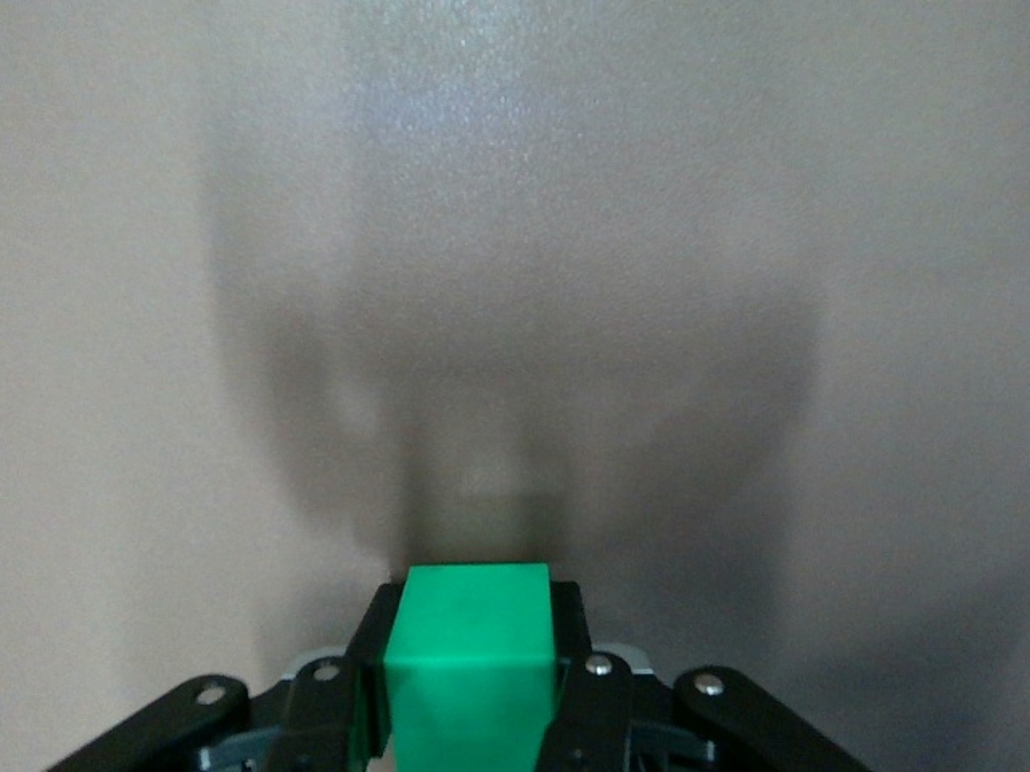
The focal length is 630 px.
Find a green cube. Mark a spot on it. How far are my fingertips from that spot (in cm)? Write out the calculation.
Where the fingertips would meet: pixel (478, 615), depth: about 16.4 cm
Green cube: pixel (470, 663), depth: about 12.3 cm
Ahead = object depth - fingertip depth = 12.3 - 16.4 = -4.1 cm
Right of the fingertips: about 0.1 cm
Down from the fingertips: about -0.5 cm
Distance = sqrt(ahead^2 + right^2 + down^2) = sqrt((-4.1)^2 + 0.1^2 + (-0.5)^2) = 4.1 cm
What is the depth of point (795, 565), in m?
0.165
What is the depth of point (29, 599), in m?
0.166
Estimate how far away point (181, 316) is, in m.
0.146
